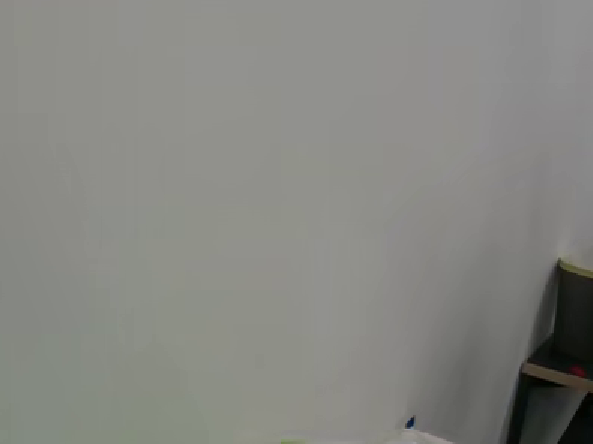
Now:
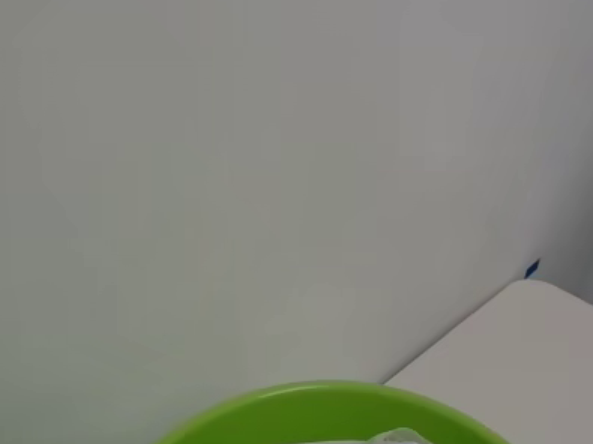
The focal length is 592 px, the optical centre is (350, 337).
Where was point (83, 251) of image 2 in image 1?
[130, 387]
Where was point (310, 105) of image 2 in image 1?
[249, 308]
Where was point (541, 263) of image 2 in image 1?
[416, 419]
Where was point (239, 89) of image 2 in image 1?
[214, 300]
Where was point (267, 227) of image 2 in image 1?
[226, 379]
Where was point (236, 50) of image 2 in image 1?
[213, 281]
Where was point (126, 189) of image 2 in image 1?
[155, 353]
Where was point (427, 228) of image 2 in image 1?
[325, 386]
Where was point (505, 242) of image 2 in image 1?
[384, 399]
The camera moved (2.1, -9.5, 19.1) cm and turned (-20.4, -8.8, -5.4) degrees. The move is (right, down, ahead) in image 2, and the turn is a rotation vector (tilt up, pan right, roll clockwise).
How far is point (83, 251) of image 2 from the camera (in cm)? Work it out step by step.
In image 1: (130, 387)
Lens distortion: small
Without the rotation = (130, 387) rotated by (20.4, 8.8, 5.4) degrees = (229, 157)
Shift in x = 229 - 83 = 146 px
Pixels from centre = 229 - 350 = -121 px
Depth = (focal length · move right - pixels from centre · move ahead) / shift = (592 · 2.1 - (-121) · 19.1) / 146 = (1243.2 - (-2311.1)) / 146 = 3554.3 / 146 = 24.3 cm
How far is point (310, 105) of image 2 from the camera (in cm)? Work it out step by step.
In image 1: (249, 308)
Lens distortion: small
Without the rotation = (249, 308) rotated by (20.4, 8.8, 5.4) degrees = (351, 79)
Shift in x = 351 - 310 = 41 px
Pixels from centre = 351 - 350 = 1 px
Depth = (focal length · move right - pixels from centre · move ahead) / shift = (592 · 2.1 - 1 · 19.1) / 41 = (1243.2 - 19.1) / 41 = 1224.1 / 41 = 29.9 cm
